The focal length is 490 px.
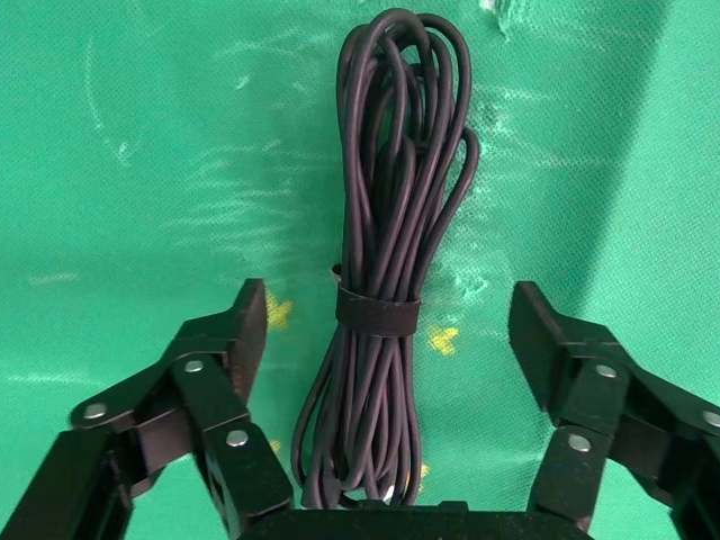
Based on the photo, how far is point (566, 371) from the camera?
4.82 inches

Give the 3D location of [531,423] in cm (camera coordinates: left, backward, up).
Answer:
(-6.6, -18.8, -6.0)

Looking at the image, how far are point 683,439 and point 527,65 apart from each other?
0.12 m

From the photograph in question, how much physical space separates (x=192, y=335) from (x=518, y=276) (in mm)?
111

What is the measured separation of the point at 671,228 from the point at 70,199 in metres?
0.21

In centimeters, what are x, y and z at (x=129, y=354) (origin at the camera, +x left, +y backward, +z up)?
(8.8, -18.6, -3.2)

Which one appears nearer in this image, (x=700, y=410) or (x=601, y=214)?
(x=700, y=410)

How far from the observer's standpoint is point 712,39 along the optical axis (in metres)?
0.15

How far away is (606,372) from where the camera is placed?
0.11 m

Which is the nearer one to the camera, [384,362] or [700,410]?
[700,410]

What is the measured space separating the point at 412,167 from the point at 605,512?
0.534 feet

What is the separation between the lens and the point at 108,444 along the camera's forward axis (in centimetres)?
9.3

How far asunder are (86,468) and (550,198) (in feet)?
0.50

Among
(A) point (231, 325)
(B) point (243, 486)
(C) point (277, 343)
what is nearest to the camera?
(B) point (243, 486)

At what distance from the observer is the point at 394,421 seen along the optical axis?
16.3cm

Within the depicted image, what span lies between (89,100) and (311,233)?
0.282 ft

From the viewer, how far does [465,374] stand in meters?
0.18

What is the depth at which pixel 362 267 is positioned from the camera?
0.16 metres

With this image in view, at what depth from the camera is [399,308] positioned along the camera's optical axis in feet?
0.50

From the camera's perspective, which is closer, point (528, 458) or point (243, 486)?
point (243, 486)

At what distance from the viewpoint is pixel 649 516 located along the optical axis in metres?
0.20

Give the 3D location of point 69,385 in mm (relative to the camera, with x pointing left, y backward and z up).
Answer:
(114, -190, -45)

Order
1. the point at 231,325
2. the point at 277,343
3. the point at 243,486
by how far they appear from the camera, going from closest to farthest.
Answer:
the point at 243,486, the point at 231,325, the point at 277,343
